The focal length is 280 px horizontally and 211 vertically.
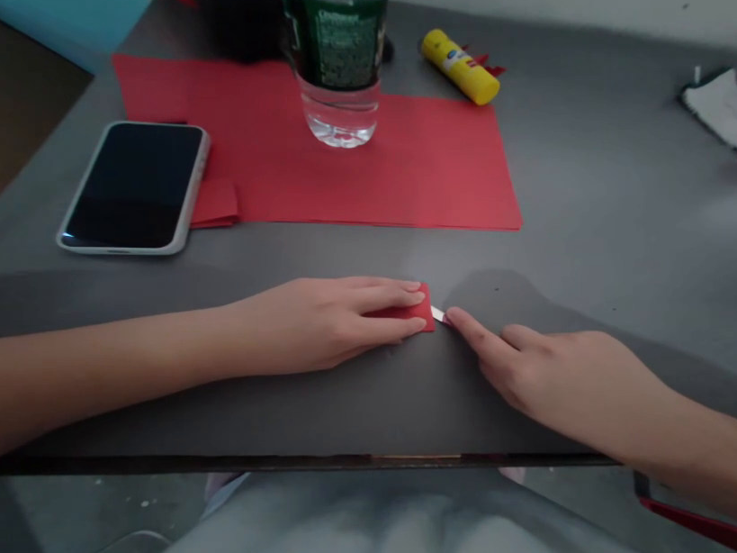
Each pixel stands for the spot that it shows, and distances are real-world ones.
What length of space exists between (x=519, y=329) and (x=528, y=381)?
0.049 meters

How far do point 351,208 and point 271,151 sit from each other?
0.102 metres

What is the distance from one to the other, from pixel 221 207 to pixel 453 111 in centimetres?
27.7

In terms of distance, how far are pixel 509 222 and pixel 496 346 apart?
0.519ft

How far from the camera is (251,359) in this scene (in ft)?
0.488

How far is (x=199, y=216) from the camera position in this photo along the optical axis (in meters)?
0.234

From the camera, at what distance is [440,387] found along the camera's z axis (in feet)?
0.593

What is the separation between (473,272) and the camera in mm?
227

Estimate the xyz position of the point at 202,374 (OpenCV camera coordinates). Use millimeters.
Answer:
(-84, 67, 149)

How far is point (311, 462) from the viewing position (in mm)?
173

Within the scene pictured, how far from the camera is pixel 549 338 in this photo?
0.146m

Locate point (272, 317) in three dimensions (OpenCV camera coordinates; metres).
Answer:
(-0.049, 0.029, 0.150)

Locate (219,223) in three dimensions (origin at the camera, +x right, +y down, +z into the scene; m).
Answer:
(-0.113, -0.053, 0.235)

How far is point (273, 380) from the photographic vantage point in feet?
0.602

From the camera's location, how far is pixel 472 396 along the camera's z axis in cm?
17.9

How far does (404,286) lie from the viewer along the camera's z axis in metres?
0.206
